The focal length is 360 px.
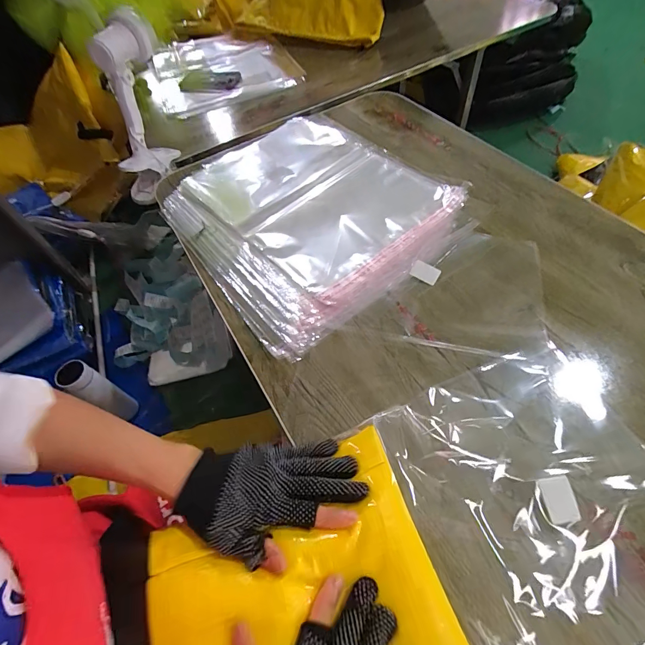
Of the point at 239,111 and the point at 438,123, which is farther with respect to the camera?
the point at 239,111

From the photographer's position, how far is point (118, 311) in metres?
1.13

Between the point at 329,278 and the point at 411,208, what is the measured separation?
0.649 ft

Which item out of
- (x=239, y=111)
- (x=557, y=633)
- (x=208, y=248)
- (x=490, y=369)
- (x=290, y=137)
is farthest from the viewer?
(x=239, y=111)

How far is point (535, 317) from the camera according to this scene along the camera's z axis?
1.551 feet

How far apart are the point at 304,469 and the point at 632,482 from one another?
0.32 metres

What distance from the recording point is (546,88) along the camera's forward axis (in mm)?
1427

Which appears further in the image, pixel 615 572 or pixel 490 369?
pixel 490 369

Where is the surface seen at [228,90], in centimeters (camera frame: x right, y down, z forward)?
(-24.5, -60.6, 94.4)

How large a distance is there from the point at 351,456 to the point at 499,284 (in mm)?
322

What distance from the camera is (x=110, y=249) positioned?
1.28 meters

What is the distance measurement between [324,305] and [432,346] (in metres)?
0.15

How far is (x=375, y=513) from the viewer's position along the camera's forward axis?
327 millimetres

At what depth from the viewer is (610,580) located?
31.3 centimetres

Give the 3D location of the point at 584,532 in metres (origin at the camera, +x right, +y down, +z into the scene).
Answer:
(0.238, 0.191, 0.330)

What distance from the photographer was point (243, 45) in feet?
3.57

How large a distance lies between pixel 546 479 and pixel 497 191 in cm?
46.4

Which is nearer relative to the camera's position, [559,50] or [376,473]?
[376,473]

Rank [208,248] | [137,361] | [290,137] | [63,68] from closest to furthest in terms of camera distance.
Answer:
[208,248] → [290,137] → [137,361] → [63,68]

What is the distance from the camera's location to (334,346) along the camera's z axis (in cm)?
47.6

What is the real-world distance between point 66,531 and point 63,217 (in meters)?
1.22

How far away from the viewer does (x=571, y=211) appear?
587 mm

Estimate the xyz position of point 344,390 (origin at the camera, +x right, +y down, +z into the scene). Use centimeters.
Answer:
(2.7, 8.3, 44.4)
